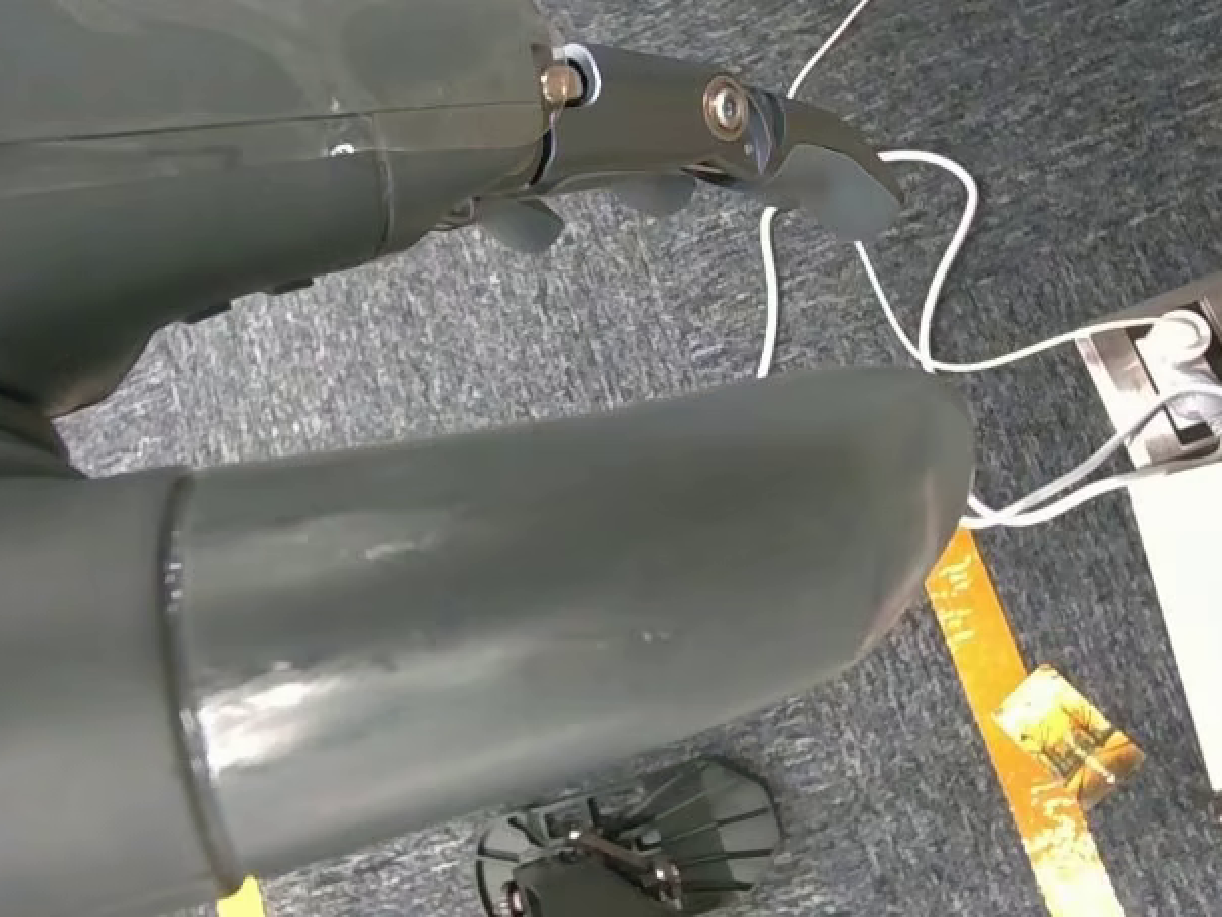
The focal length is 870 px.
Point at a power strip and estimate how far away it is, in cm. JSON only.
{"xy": [1190, 364], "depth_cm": 57.0}
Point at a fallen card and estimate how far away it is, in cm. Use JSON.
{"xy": [1066, 739], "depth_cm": 56.8}
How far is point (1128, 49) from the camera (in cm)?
63.0
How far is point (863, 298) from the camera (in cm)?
64.8
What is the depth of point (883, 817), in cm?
58.9
